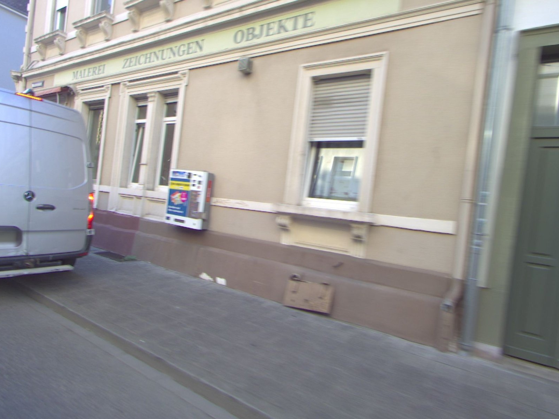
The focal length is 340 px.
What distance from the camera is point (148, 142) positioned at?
7.63m

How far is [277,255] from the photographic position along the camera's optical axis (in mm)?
5486

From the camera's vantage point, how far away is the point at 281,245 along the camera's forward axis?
5.48 metres

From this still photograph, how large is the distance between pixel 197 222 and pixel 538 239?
4.94 m

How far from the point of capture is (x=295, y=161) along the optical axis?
217 inches

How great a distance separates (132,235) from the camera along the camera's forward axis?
7466mm

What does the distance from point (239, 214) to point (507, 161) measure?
12.9 feet

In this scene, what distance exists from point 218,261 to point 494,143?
4.35 m

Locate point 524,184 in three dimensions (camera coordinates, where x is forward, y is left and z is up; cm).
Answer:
(392, -273, 26)

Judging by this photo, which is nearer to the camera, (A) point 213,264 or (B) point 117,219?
(A) point 213,264

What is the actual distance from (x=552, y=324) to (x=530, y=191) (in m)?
1.42

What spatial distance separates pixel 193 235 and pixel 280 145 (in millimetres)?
2403

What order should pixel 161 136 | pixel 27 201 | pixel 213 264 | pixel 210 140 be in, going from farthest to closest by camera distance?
pixel 161 136, pixel 210 140, pixel 213 264, pixel 27 201

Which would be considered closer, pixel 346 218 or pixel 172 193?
pixel 346 218

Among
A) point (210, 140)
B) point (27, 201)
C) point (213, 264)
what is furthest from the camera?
point (210, 140)

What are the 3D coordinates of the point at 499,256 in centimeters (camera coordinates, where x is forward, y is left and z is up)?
(390, -245, -51)

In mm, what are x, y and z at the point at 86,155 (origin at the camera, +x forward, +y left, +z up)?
(5287, 2984, 802)

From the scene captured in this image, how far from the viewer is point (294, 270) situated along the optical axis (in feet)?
17.0

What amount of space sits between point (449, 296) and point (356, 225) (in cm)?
139

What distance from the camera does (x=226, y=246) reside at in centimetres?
606

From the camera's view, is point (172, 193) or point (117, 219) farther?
point (117, 219)

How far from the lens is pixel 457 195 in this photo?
13.9 ft

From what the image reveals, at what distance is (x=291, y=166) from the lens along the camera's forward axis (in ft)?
18.0
